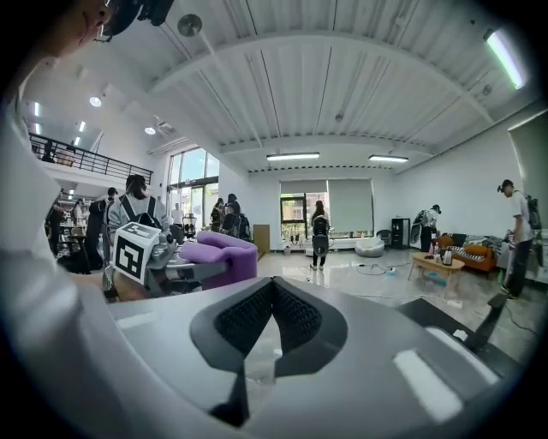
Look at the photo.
Give me the depth of the surface at (x=262, y=160). In m, please. Format: JSON

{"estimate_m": 3.81}

What distance separates the surface at (x=267, y=177) from the camera? In m, please. Format: JSON

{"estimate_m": 4.71}

How far apart, point to point, are the surface at (x=360, y=174) and the surface at (x=261, y=255)? In m, please. Format: JSON

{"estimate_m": 4.58}

What's the camera depth reading for the surface at (x=287, y=250)? In m, please. Format: JSON

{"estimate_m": 4.21}

How big is the depth gap between the surface at (x=360, y=174) and the surface at (x=168, y=291)? In m, please. Format: JSON

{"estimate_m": 4.00}

So how far away from us is the surface at (x=354, y=122) in this picture? In m, please. Format: JSON

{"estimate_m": 1.92}

Please tell me the depth of the surface at (x=261, y=255) as seen from the camera. In m, please. Format: JSON

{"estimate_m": 4.15}

Any idea how far the surface at (x=168, y=291) is from the surface at (x=262, y=160)? In m, please. Format: JSON

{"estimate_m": 4.06}

